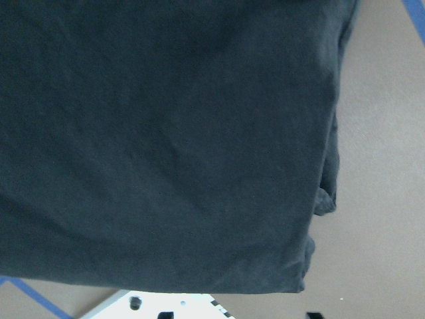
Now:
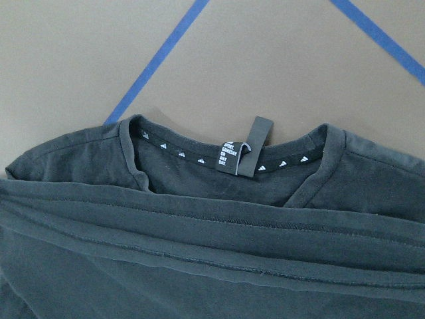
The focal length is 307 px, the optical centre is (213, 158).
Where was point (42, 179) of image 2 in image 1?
out of view
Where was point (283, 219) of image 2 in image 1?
out of view
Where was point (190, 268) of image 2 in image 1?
out of view
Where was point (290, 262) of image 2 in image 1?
out of view
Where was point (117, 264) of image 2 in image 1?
out of view
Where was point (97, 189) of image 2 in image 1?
out of view
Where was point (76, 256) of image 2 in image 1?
out of view
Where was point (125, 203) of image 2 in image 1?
out of view
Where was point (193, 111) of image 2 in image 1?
out of view
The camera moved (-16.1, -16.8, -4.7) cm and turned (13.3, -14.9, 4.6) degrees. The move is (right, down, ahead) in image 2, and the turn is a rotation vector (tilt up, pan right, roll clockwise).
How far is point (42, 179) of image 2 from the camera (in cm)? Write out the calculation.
Same point in image 1: out of view, so can't triangulate
Estimated depth: about 31.5 cm
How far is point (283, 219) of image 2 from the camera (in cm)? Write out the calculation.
Same point in image 1: out of view, so can't triangulate
Estimated depth: about 25.2 cm
